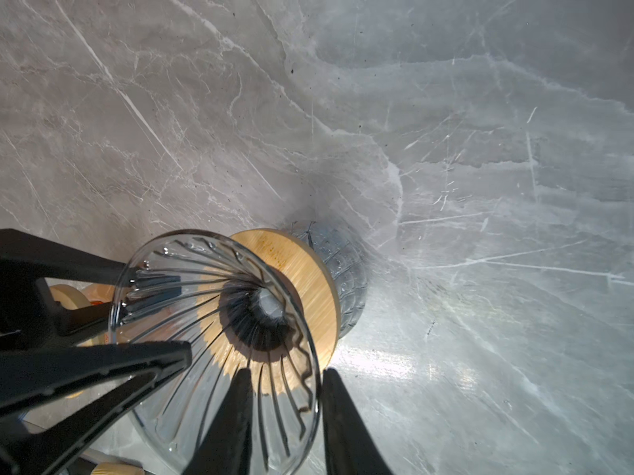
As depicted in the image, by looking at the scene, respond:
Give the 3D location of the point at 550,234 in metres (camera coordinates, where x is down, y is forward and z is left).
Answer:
(-0.003, 0.225, -0.178)

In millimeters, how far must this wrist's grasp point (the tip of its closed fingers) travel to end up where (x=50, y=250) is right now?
121

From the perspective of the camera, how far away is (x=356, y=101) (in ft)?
0.807

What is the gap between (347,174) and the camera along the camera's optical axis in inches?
10.00

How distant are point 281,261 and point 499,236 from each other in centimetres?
18.4

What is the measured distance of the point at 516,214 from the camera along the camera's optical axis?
0.749 ft

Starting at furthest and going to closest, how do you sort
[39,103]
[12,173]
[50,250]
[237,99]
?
[12,173] > [39,103] > [237,99] > [50,250]

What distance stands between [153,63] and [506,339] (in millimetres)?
442

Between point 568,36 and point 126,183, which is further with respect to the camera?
point 126,183

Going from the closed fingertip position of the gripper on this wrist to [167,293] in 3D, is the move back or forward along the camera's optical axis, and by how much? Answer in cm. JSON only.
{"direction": "forward", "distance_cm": 4.3}

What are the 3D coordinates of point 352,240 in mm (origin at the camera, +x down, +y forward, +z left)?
(3, 259, -32)

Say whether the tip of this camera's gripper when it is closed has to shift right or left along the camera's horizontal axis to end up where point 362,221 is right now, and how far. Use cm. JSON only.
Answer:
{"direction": "right", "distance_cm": 5.1}

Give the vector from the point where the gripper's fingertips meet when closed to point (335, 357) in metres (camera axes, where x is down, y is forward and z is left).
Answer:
(0.064, 0.178, -0.027)

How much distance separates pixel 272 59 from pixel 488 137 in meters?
0.205

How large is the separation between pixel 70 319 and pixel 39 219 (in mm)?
367

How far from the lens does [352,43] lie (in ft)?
0.794

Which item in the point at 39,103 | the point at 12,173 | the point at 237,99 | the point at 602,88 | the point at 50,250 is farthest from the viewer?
the point at 12,173

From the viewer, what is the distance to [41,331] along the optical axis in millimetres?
119

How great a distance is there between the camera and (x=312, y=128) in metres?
0.257

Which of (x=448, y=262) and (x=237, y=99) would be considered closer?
(x=448, y=262)

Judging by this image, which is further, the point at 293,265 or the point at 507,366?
the point at 507,366

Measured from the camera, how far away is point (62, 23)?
1.036 feet

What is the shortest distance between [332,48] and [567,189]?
219 millimetres

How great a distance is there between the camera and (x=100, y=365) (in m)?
0.088

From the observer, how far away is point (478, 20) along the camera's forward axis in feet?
0.724

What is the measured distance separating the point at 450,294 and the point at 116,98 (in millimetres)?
426

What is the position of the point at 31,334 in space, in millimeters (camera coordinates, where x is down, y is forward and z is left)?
(44, 118, 140)
